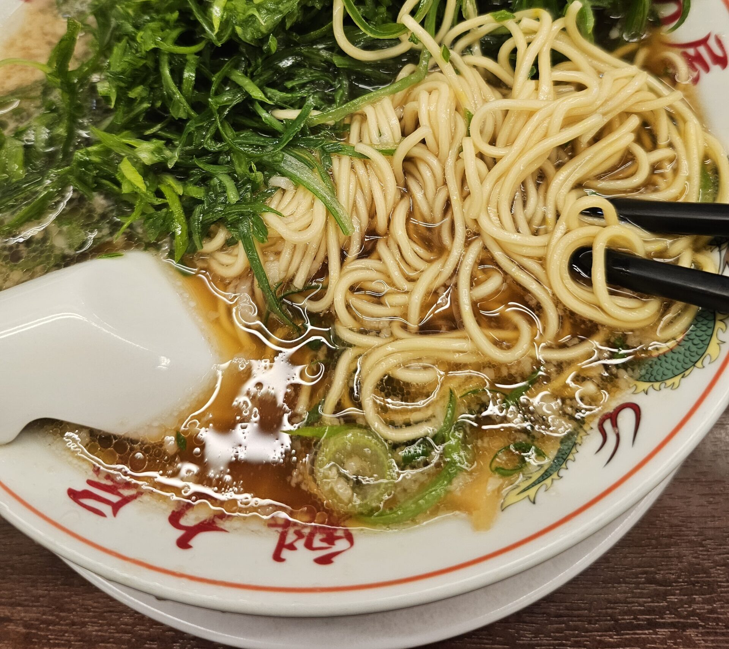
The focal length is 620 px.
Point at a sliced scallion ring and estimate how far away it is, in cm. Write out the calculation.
Location: (354, 470)
Edge pixels: (342, 431), (368, 513)
Apparent size = sqrt((368 - 342)^2 + (513 - 431)^2) = 86 px
Actual size: about 2.0 cm
Depth = focal length * actual size / apparent size = 620 * 2.0 / 86 = 14.4 cm
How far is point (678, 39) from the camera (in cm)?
16.4
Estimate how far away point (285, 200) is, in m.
0.160
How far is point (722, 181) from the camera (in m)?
0.150
